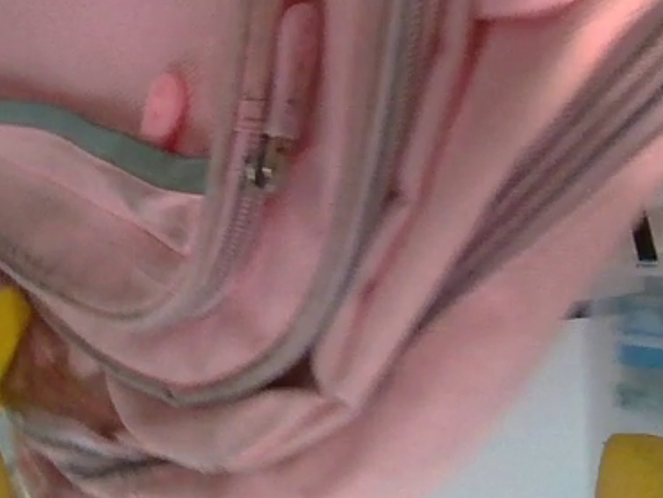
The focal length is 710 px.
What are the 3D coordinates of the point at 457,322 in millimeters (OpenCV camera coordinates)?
(27, 16, 156)

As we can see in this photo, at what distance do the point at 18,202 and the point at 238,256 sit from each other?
0.117 m

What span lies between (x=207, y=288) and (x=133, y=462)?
7.4cm

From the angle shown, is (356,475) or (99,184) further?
(99,184)

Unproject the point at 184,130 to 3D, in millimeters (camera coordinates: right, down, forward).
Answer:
(-38, -31, 180)

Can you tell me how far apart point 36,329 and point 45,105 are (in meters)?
0.094

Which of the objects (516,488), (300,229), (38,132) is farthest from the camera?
(38,132)

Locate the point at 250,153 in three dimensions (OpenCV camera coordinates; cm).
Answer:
(-1.8, -2.2, 15.9)

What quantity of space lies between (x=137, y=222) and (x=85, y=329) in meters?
0.048

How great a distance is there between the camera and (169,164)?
0.591 ft

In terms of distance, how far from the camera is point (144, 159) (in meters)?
0.186

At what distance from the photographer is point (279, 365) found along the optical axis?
6.77 inches

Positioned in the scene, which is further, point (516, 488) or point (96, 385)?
point (96, 385)

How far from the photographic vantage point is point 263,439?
7.10 inches

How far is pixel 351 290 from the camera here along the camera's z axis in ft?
0.514

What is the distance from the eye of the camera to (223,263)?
0.172 m

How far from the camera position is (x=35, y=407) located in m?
0.245

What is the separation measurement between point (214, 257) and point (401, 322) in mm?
49

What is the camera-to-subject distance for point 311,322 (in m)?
0.163

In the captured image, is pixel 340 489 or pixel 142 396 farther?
pixel 142 396

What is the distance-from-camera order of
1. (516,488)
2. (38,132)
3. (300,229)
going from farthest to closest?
(38,132)
(516,488)
(300,229)

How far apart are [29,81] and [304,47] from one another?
125 millimetres

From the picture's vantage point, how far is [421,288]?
14.9 cm
